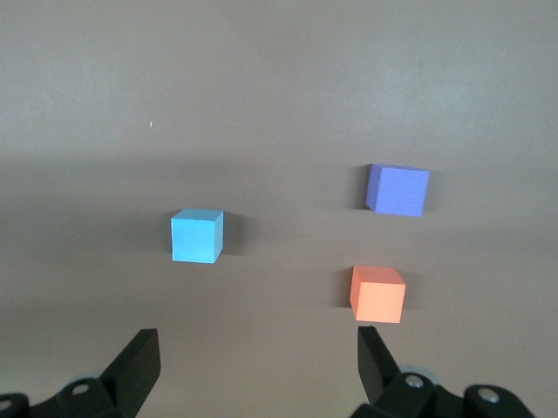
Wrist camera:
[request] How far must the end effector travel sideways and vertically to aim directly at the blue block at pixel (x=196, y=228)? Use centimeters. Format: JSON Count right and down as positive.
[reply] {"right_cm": -9.9, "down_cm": -0.3}
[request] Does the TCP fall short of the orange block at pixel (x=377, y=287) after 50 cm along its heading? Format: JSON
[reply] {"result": false}
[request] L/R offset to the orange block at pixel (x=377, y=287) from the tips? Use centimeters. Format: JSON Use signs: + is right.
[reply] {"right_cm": 14.5}
